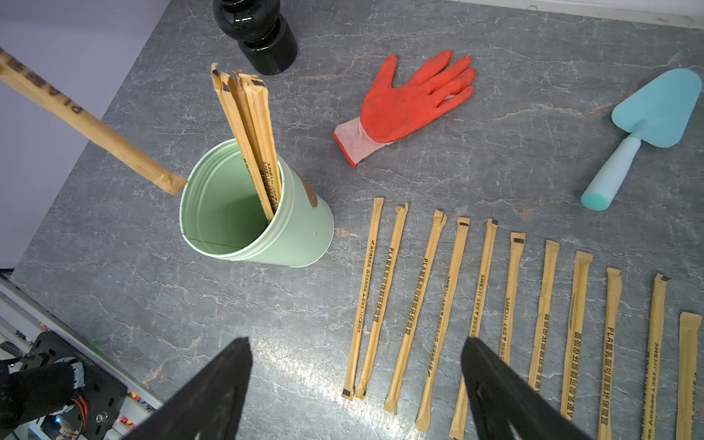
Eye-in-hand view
Measure the sideways offset of the black vase near (x=250, y=20) from the jaws. Round it.

Left 6 inches

How much does the wrist need to advance for the fingertips to be even with the black vase near (x=250, y=20)? Round it.

About 14 inches

Is the glove near (x=399, y=110) leftward or rightward of the gripper?

Right

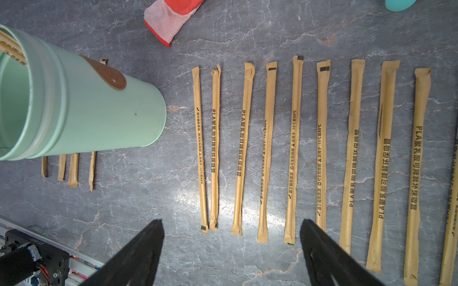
Measure the sideways offset of the mint-green cup near (x=64, y=112) from the jaws. Round it.

Left 6 inches

How much does the wrist need to advance for the fingertips to be even with the mint-green cup near (x=64, y=112)? Round it.

About 3 inches

